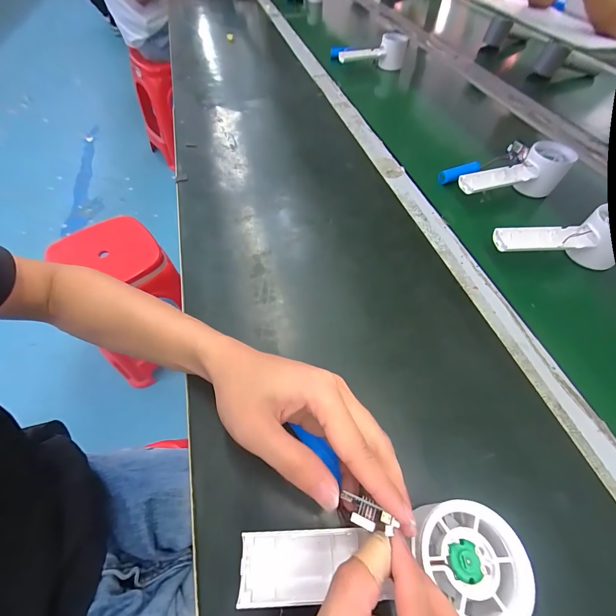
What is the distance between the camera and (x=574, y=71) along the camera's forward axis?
69.6 centimetres

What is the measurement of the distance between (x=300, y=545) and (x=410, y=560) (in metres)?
0.076

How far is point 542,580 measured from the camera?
0.203m

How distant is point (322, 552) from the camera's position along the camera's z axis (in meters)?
0.191

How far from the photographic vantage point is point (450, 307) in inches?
13.04

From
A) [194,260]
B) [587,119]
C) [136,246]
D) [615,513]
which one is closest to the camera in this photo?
[615,513]

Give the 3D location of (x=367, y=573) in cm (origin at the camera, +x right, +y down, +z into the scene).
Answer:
(2.8, 12.6, 14.4)

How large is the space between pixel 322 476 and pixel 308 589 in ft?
0.239

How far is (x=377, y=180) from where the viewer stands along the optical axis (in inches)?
17.83

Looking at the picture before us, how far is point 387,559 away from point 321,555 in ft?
0.193

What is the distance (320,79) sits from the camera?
65.3 centimetres

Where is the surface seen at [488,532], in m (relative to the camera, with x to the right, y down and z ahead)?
(0.107, 0.133, 0.179)

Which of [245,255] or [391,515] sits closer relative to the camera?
[391,515]

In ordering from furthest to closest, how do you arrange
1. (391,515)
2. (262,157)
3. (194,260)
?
1. (262,157)
2. (194,260)
3. (391,515)

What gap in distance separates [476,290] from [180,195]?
0.409 metres

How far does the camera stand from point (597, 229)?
350mm

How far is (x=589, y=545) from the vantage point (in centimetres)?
21.4

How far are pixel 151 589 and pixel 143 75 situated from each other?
168.2cm

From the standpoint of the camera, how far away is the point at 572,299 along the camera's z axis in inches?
15.58

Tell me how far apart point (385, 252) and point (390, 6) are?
1.352 metres

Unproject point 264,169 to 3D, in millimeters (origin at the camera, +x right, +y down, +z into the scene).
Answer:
(-66, -211, 462)

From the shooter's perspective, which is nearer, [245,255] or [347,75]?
[245,255]

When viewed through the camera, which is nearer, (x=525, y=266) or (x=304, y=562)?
(x=304, y=562)
